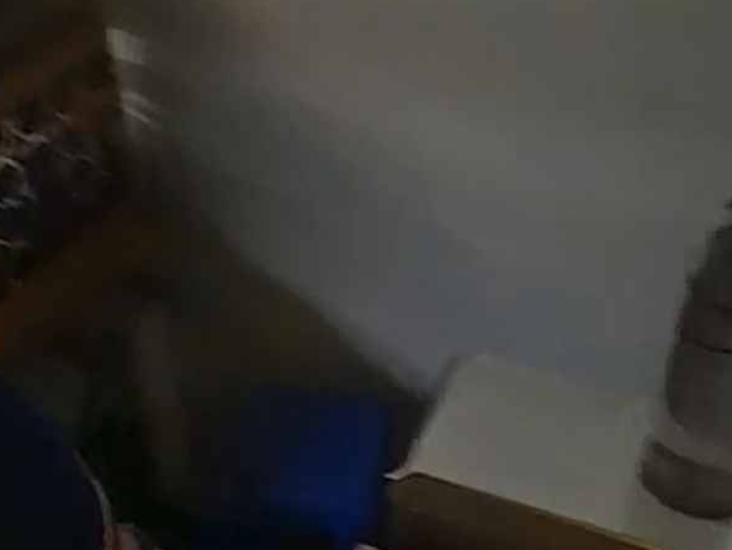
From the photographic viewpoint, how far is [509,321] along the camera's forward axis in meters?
1.494

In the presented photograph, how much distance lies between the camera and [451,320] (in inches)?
62.49

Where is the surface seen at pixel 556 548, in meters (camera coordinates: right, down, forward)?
(0.152, 0.218, 0.690)

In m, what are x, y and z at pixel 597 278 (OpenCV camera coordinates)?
(0.371, 0.005, 1.374)

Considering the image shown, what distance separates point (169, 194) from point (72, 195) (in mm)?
163

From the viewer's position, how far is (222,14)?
1.357 metres

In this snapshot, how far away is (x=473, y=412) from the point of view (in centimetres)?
74.7

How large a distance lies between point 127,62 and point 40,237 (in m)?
0.325

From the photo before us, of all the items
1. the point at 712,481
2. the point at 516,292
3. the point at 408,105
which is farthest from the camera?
the point at 516,292

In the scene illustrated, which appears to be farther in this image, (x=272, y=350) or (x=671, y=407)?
(x=272, y=350)

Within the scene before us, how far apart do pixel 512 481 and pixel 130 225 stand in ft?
3.359

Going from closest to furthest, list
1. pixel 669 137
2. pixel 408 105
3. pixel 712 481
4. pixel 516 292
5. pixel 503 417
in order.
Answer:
pixel 712 481 → pixel 503 417 → pixel 669 137 → pixel 408 105 → pixel 516 292

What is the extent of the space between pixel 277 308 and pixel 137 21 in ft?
1.848

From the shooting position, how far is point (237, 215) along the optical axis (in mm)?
1649

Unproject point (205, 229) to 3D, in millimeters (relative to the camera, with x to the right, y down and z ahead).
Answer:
(-291, -82, 1614)

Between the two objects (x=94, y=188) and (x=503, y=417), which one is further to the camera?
(x=94, y=188)

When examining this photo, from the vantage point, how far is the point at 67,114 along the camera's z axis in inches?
55.84

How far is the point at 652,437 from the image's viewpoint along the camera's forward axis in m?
0.703

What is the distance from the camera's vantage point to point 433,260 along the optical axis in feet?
5.012

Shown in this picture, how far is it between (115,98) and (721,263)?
1173 millimetres

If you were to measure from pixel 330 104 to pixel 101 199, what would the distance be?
429mm

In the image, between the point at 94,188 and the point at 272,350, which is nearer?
the point at 94,188

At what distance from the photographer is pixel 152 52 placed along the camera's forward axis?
1.489m
